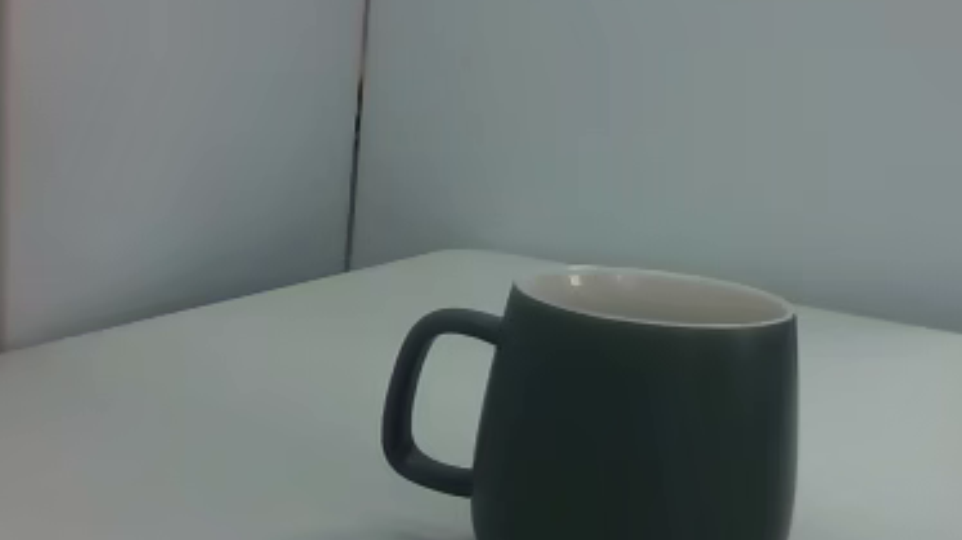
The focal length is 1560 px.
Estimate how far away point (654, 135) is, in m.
0.894
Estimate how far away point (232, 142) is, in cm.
81.2
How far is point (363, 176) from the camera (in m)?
0.959
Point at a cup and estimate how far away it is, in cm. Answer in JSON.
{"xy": [628, 484], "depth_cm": 42.5}
